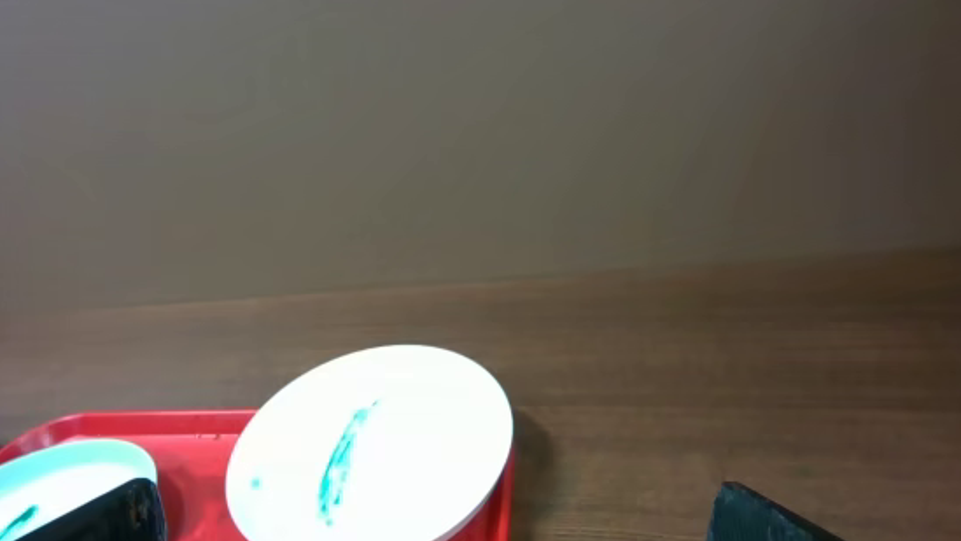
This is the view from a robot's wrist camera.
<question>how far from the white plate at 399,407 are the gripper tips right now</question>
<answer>0.314m.</answer>
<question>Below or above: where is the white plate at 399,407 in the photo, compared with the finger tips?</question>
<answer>Above.</answer>
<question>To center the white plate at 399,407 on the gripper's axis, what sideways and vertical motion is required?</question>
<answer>Left 0.028m; down 0.167m.</answer>
